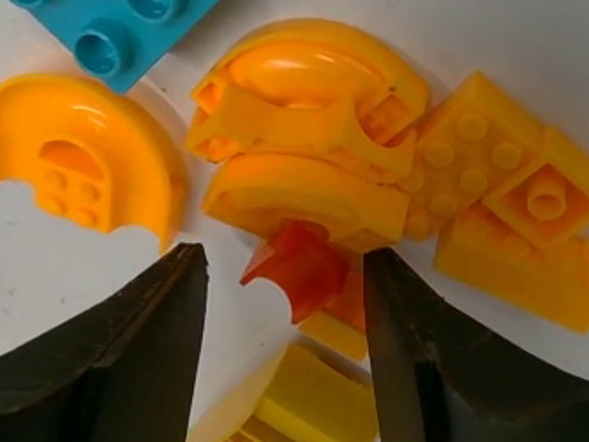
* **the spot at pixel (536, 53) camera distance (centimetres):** 11.4
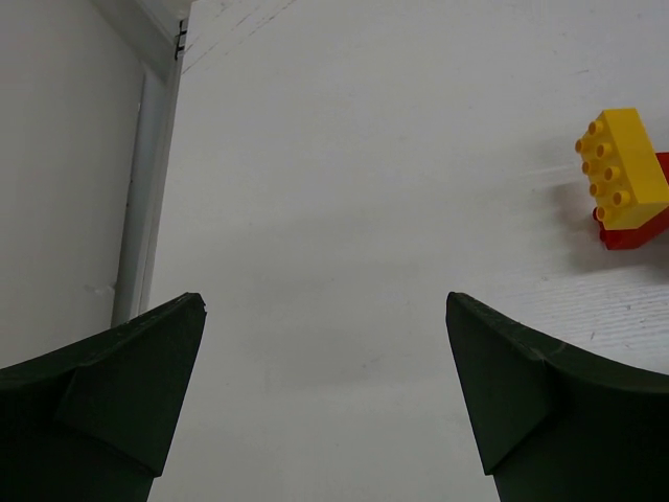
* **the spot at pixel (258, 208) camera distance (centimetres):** 37.3
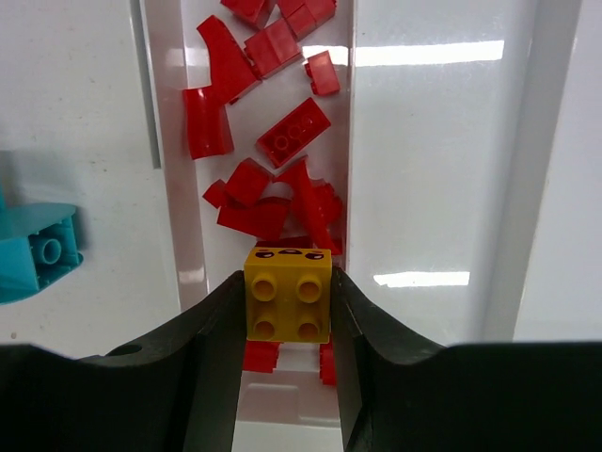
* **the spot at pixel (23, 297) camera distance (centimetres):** 17.7
